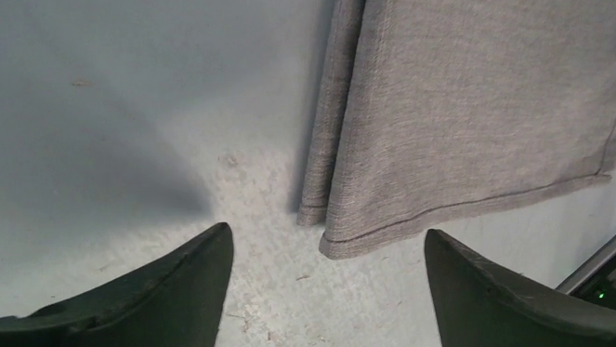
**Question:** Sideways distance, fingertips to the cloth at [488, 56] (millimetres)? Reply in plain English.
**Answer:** Seen from the wrist camera, the cloth at [488, 56] is offset from the fingertips by 79 mm to the right.

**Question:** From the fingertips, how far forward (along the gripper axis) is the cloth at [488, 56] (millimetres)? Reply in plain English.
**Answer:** Moving straight along its axis, the tool tip reaches the level of the cloth at [488, 56] after 92 mm.

